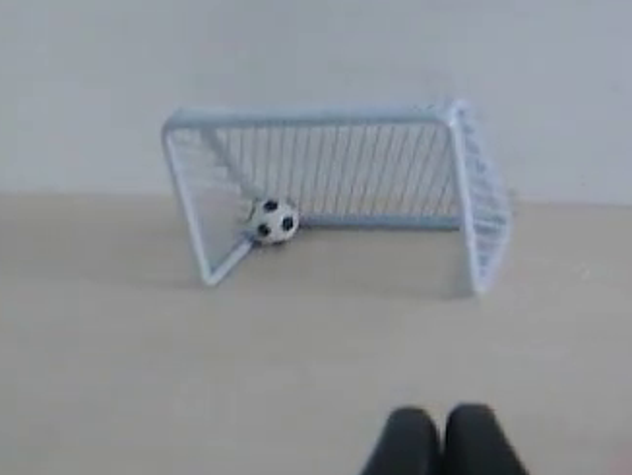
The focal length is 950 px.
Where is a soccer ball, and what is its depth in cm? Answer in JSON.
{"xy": [272, 221], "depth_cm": 70.4}
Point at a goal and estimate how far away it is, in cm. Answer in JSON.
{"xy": [363, 167], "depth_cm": 70.0}
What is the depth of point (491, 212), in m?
0.648
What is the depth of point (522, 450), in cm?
47.8
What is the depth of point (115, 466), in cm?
51.4
